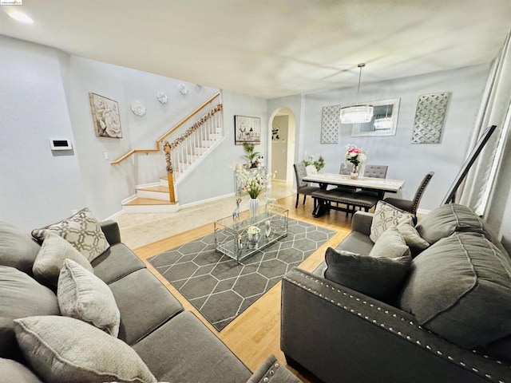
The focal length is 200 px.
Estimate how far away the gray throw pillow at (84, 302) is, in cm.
91.9
